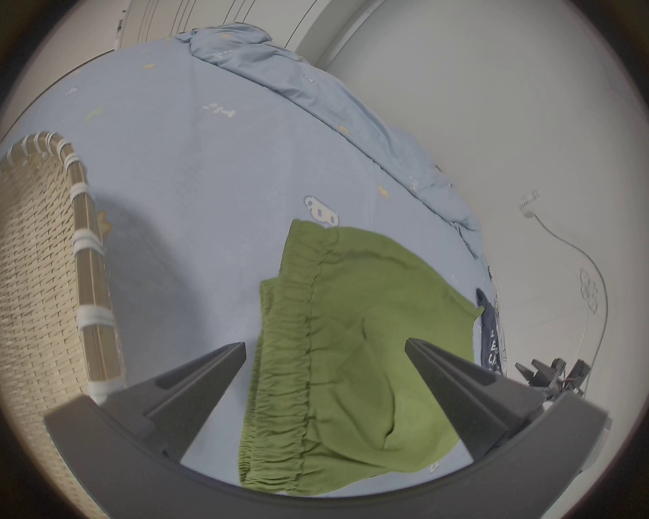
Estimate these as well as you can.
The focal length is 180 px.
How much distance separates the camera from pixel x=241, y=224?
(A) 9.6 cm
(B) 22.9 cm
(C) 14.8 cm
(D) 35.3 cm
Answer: (C)
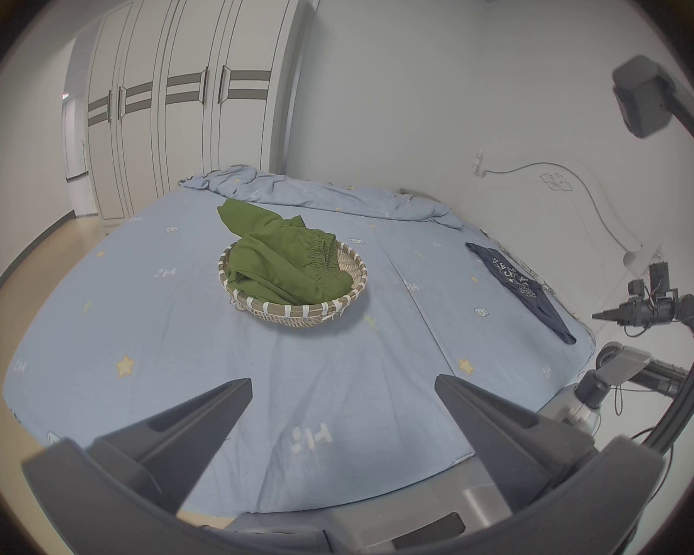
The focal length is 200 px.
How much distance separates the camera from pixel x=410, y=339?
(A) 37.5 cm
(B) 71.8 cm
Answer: (A)
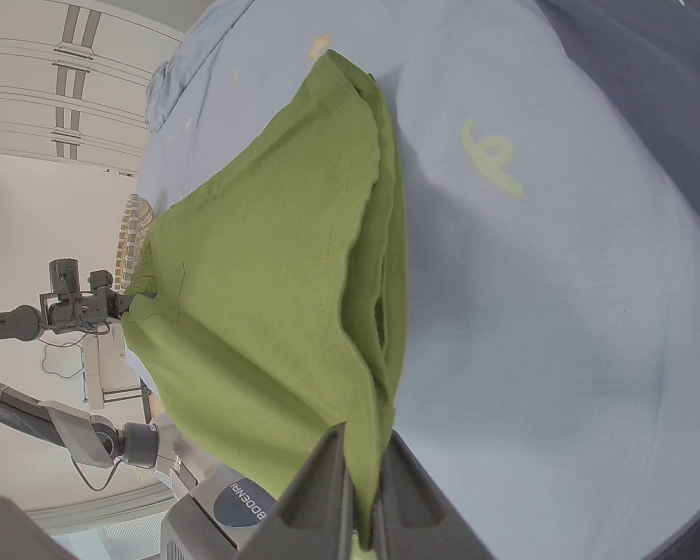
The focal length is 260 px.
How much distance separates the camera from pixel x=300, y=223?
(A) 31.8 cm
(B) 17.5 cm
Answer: (B)
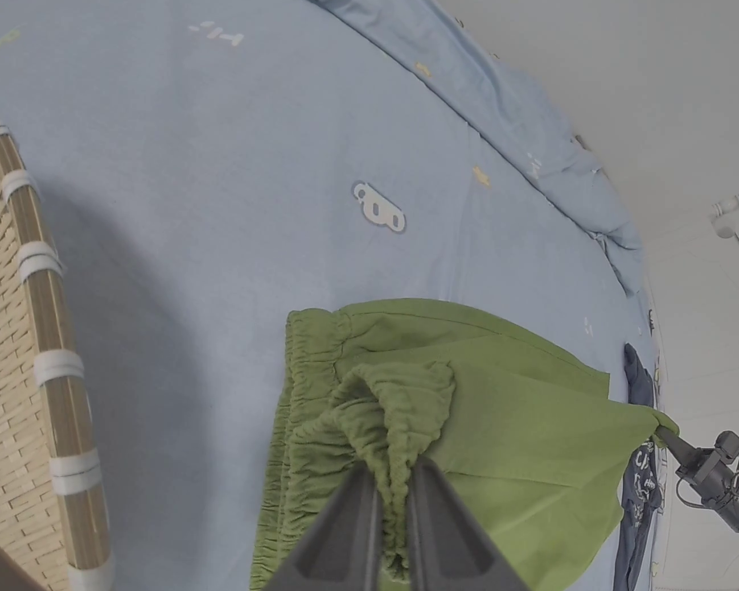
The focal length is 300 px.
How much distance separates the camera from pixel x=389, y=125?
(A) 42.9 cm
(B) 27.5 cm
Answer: (B)
